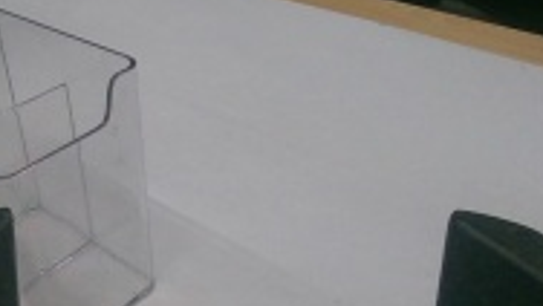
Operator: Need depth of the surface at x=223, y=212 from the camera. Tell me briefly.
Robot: Close to 30.2 cm.
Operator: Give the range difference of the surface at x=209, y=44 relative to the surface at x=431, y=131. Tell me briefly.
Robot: That's about 9.4 cm.
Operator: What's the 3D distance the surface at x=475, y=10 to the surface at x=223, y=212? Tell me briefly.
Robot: roughly 206.2 cm
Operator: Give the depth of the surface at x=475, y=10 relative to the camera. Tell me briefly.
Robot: Around 219.7 cm.
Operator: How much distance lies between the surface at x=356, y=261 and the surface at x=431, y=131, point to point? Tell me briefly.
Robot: Straight line: 12.2 cm.
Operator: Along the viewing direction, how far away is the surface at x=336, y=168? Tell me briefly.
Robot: 33.8 cm or so.
